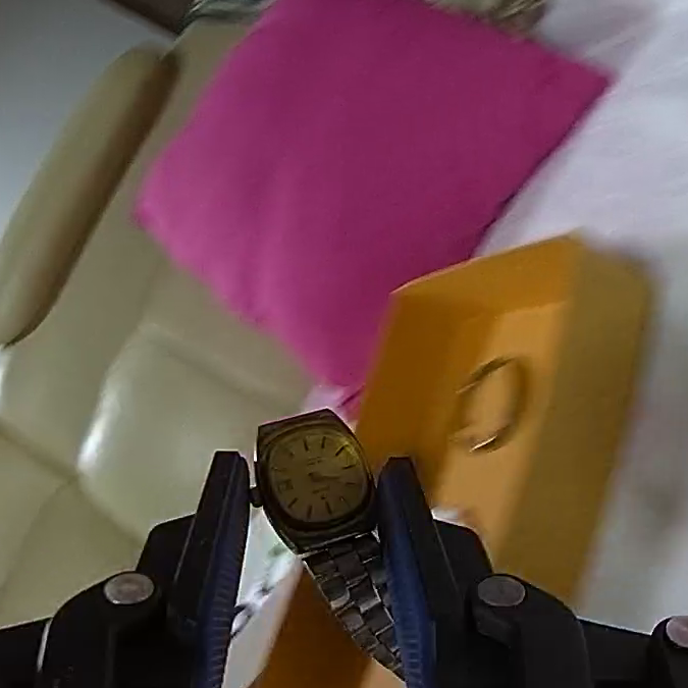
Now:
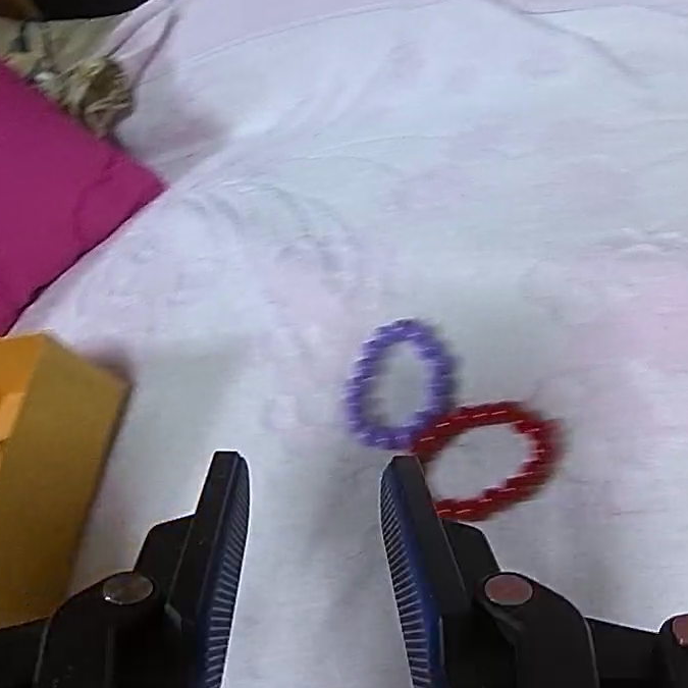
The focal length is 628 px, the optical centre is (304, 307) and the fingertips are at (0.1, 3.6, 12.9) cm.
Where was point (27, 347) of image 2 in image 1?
[537, 256]
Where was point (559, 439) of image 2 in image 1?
out of view
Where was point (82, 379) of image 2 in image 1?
[613, 283]
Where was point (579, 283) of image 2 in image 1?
out of view
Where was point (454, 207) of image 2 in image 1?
out of view
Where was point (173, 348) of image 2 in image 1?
out of view
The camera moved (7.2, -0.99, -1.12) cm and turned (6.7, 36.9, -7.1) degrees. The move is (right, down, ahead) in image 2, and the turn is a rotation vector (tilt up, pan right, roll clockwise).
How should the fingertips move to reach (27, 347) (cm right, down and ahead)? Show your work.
In image 1: (537, 256)
Lens distortion: too large to triangulate
Estimated depth ≈ 33.5 cm
Right of the camera ≈ -15.9 cm
Down from the camera ≈ 2.3 cm
Offset = (right, down, depth) − fingertips = (-15.9, 2.3, 33.5) − (0.1, 3.6, 12.9) = (-16.0, -1.3, 20.6) cm
Would closing now pinch that exact spot? no
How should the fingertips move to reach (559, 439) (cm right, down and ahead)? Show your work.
In image 1: out of view, so can't triangulate
Estimated depth ≈ 22.1 cm
Right of the camera ≈ 9.7 cm
Down from the camera ≈ 5.0 cm
Offset = (right, down, depth) − fingertips = (9.7, 5.0, 22.1) − (0.1, 3.6, 12.9) = (9.6, 1.4, 9.2) cm
Would closing now pinch that exact spot? no
